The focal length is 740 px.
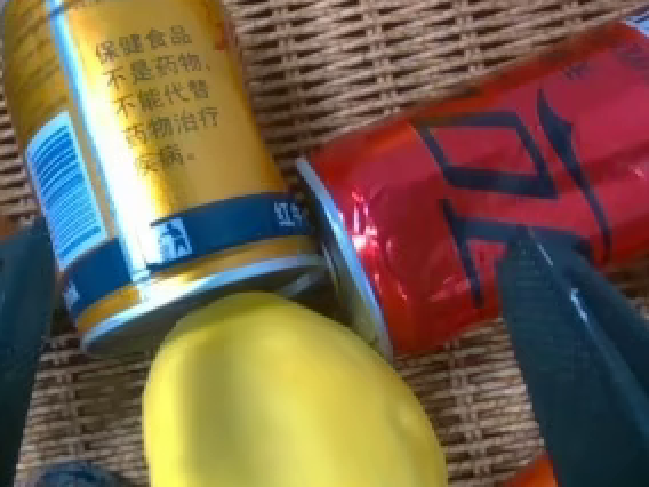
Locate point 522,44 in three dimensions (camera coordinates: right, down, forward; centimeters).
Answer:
(6.1, -6.2, 24.8)

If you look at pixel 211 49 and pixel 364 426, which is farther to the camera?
pixel 211 49

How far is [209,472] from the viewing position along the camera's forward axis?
0.142m

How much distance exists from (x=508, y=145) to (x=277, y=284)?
0.063m

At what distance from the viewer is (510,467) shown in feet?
0.724

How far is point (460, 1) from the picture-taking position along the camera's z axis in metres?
0.250

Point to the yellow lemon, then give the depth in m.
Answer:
[293, 453], 0.142 m

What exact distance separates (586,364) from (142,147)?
0.363 ft

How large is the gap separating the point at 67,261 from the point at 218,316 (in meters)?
0.043

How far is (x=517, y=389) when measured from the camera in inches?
8.88

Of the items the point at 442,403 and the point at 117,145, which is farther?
the point at 442,403

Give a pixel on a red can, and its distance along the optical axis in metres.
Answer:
(613,122), 0.183 metres

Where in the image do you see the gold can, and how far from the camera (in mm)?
[145, 122], 174 mm

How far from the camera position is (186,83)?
0.180 metres

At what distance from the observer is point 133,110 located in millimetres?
174

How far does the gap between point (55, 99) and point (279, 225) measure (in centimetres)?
6.4

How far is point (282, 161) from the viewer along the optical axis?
9.47 inches

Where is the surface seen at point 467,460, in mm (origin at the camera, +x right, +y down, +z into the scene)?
(41, 63, 221)

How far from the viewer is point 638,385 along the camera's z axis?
0.095 meters

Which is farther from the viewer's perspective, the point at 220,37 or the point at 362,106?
the point at 362,106
